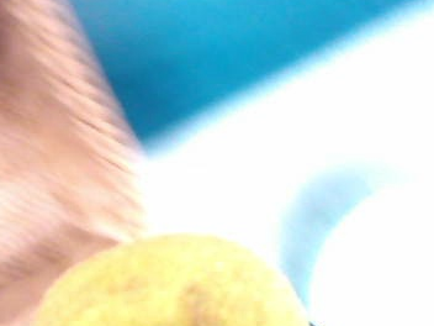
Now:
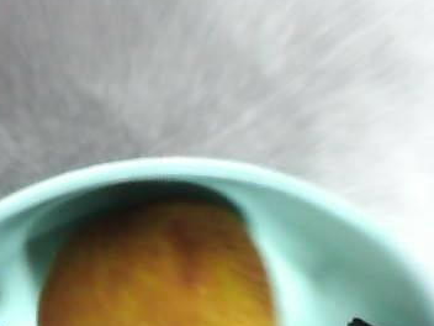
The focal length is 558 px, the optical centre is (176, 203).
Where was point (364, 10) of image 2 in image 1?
out of view
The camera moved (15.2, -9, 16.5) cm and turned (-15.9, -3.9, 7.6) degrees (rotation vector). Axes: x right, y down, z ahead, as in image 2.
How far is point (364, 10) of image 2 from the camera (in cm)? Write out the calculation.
In image 1: out of view, so can't triangulate
Depth ≈ 14.6 cm
